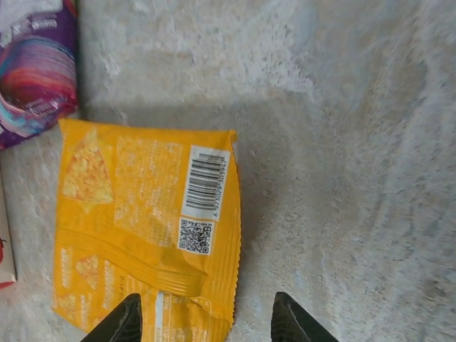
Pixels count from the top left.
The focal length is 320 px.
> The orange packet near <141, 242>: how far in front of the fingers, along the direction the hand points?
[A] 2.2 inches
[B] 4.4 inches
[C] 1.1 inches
[A]
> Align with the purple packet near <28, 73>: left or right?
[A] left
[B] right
[A]
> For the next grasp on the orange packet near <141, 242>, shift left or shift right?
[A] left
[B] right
[A]
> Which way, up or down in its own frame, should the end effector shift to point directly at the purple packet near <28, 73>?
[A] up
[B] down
[A]
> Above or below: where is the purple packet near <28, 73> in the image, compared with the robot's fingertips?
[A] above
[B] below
[A]
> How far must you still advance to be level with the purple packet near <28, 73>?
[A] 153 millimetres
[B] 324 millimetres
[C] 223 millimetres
[A]
